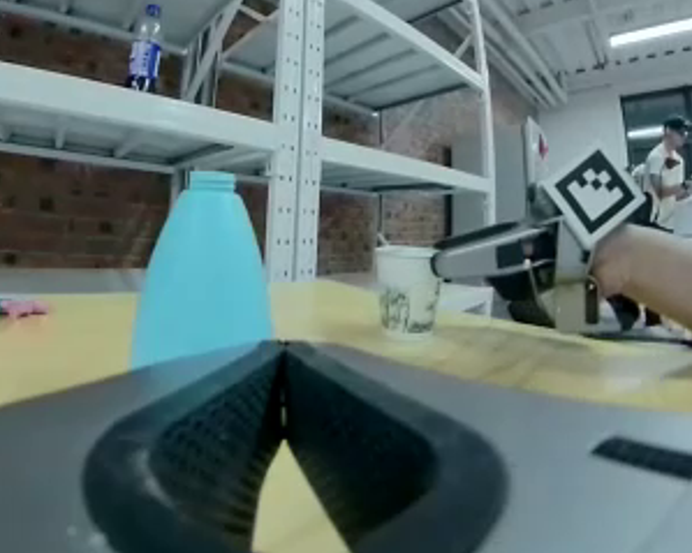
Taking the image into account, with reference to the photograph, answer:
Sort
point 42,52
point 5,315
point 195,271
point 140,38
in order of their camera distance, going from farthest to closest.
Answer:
point 42,52 → point 140,38 → point 5,315 → point 195,271

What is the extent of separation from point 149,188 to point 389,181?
832 mm

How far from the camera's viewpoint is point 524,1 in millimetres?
2443

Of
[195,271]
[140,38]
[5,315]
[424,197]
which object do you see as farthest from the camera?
[424,197]

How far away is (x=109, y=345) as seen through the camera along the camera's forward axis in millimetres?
262

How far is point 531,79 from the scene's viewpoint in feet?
10.96

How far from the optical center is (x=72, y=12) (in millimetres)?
638

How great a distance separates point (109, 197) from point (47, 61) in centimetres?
48.8

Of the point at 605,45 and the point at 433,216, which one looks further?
the point at 605,45

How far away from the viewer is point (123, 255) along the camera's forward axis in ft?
3.29

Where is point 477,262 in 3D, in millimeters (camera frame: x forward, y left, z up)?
(310, -116, 9)

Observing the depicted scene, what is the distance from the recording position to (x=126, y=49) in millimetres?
836

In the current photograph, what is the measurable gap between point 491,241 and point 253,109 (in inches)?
49.03

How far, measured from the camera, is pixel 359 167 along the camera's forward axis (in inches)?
32.20

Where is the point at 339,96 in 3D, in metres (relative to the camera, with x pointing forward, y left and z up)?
(1.466, 0.014, 0.823)

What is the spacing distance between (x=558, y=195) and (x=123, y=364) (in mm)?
366

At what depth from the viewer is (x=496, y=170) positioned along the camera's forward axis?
6.928ft

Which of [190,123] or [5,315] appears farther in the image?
[190,123]

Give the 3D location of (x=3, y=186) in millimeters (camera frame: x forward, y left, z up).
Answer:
(692, 965, 190)

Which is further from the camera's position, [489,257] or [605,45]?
[605,45]

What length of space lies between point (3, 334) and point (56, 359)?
7.1 cm

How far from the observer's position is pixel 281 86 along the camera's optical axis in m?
0.59

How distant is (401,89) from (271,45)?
631 mm
